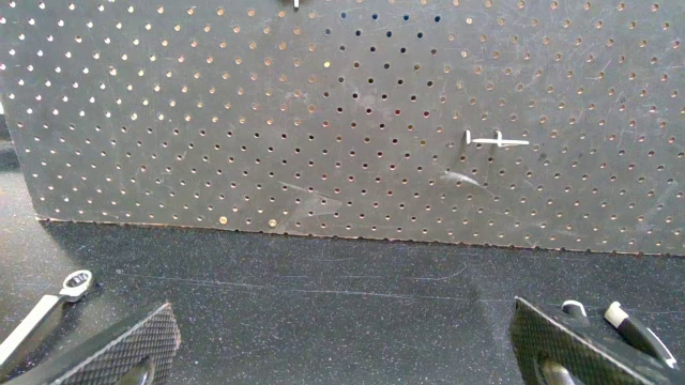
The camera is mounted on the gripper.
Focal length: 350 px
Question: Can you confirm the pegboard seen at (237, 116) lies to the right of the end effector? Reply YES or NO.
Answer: NO.

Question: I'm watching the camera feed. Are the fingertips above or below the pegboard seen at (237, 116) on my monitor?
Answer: Below.

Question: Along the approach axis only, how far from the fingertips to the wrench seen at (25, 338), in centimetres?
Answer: 8.8 centimetres.

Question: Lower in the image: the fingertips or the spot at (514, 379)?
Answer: The spot at (514, 379).

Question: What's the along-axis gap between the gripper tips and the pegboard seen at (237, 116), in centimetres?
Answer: 24.5 centimetres.

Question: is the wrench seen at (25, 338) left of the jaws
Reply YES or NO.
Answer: YES.

